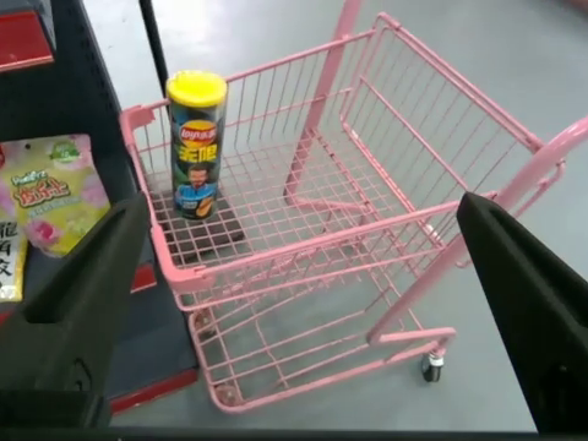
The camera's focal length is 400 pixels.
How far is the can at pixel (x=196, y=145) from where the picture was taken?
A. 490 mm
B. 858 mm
A.
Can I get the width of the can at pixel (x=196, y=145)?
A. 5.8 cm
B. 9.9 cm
A.
